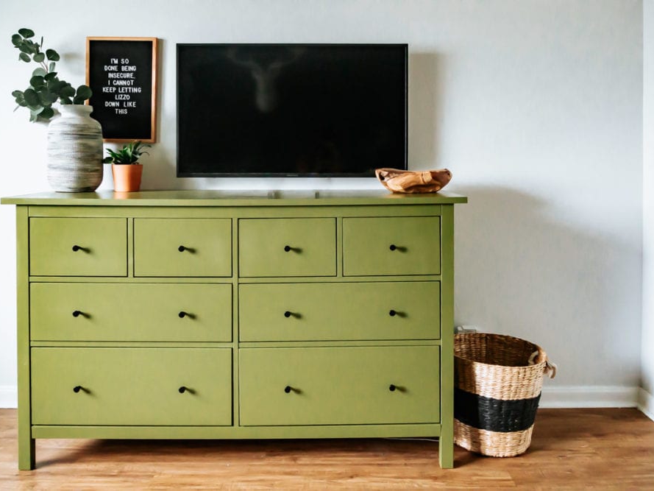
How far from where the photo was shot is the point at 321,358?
7.47 ft

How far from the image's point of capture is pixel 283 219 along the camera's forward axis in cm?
224

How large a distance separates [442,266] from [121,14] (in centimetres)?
175

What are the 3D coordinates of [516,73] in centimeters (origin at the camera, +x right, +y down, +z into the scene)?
(82, -74, 278)

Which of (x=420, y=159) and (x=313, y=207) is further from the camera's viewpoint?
(x=420, y=159)

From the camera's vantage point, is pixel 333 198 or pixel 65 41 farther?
pixel 65 41

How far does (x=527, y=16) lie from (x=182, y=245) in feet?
5.80

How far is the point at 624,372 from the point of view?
2.87 meters

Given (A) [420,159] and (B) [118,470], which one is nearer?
(B) [118,470]

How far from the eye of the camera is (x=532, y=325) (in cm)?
286

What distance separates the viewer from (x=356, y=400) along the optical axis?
7.50 ft

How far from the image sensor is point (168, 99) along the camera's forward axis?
2789 millimetres

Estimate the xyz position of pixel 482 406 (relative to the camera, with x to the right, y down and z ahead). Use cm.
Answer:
(57, 59, 236)

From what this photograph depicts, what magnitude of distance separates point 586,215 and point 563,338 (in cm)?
56

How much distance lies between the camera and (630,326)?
286cm

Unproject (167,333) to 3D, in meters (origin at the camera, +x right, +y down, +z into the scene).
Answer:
(-0.56, 0.31, 2.27)

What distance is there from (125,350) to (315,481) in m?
0.80

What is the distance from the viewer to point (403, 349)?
228 centimetres

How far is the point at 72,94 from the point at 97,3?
0.43 metres

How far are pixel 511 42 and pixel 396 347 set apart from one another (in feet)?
4.73

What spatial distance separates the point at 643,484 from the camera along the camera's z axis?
2.13m
